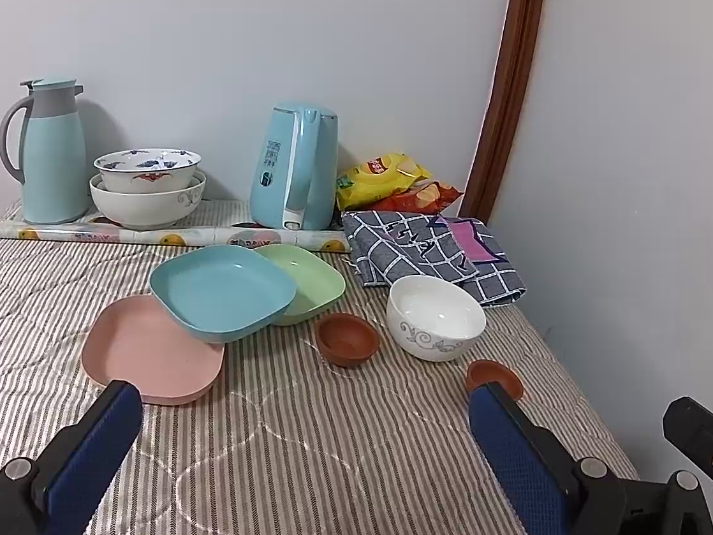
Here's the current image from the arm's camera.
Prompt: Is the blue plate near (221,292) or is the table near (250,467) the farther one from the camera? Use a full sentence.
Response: Out of the blue plate near (221,292) and the table near (250,467), the one further from the camera is the blue plate.

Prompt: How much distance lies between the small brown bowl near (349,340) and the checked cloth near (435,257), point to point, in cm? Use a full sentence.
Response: The vector from the small brown bowl near (349,340) to the checked cloth near (435,257) has a length of 23.0cm.

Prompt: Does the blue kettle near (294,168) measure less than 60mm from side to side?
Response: no

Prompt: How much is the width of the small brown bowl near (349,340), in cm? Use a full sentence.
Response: The estimated width of the small brown bowl near (349,340) is 7.1cm.

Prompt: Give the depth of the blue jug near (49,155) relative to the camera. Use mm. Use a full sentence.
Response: The camera is separated from the blue jug near (49,155) by 499mm.

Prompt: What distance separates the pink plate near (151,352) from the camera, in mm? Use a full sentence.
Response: The pink plate near (151,352) appears at a camera distance of 376mm.

